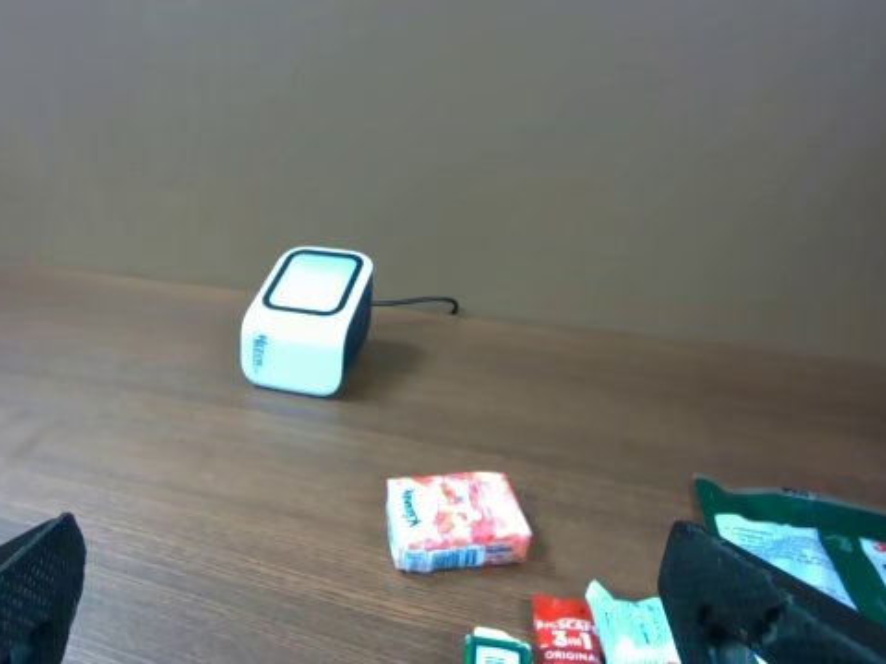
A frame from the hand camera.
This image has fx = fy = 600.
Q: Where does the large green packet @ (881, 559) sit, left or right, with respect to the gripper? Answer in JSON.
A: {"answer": "right"}
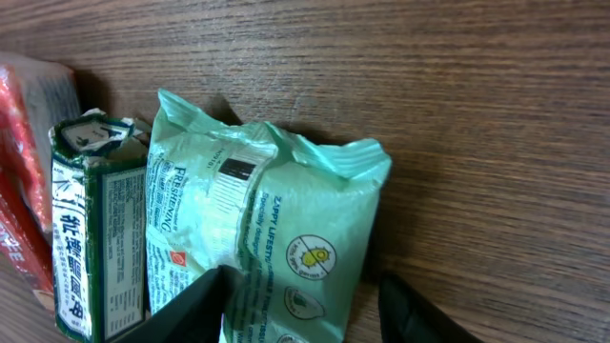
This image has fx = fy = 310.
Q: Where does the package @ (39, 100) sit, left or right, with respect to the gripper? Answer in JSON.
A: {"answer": "left"}
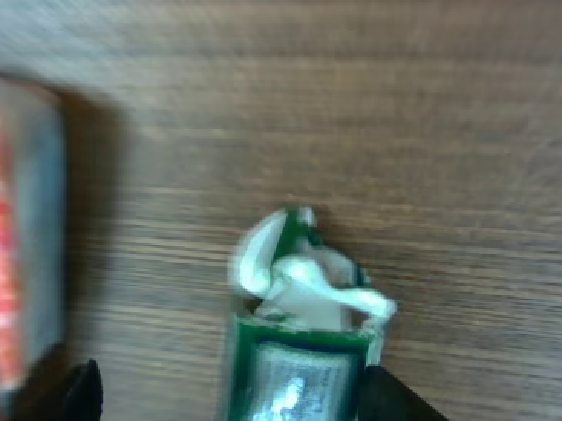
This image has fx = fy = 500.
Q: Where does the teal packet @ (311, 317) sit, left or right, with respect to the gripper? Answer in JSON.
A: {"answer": "right"}
